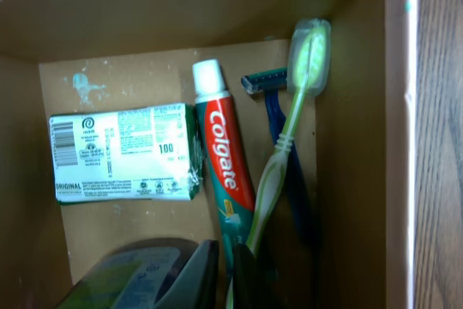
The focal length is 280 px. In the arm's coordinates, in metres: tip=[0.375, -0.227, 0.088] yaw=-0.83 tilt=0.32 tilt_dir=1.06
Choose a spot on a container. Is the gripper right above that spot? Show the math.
Container: pixel (28, 44)
Where the gripper would land: (233, 193)
Gap right in the image ≈ -0.104 m
Gap up in the image ≈ 0.082 m
Image right, in the arm's axes = (cos(yaw), sin(yaw)) = (cos(-0.83), sin(-0.83)) = (0.675, -0.738)
Image up, in the arm's axes = (-sin(yaw), cos(yaw)) = (0.738, 0.675)
Move = gap right · image right + gap up · image up = -0.104 · (0.675, -0.738) + 0.082 · (0.738, 0.675) = (-0.010, 0.132) m
Goal = tip + move = (0.375, -0.227) + (-0.010, 0.132) = (0.365, -0.095) m
Distance to move = √((-0.010)² + 0.132²) = 0.132 m
Lined up (within 0.02 m)? 0.132 ≥ 0.02, so no
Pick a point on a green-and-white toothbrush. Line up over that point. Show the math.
Green-and-white toothbrush: pixel (310, 43)
Where the gripper would land: (233, 193)
Gap right in the image ≈ 0.038 m
Gap up in the image ≈ 0.083 m
Image right, in the arm's axes = (cos(yaw), sin(yaw)) = (cos(-0.83), sin(-0.83)) = (0.675, -0.738)
Image up, in the arm's axes = (-sin(yaw), cos(yaw)) = (0.738, 0.675)
Move = gap right · image right + gap up · image up = 0.038 · (0.675, -0.738) + 0.083 · (0.738, 0.675) = (0.087, 0.028) m
Goal = tip + move = (0.375, -0.227) + (0.087, 0.028) = (0.462, -0.199) m
Distance to move = √(0.087² + 0.028²) = 0.091 m
Already lined up (within 0.02 m)? 0.091 ≥ 0.02, so no
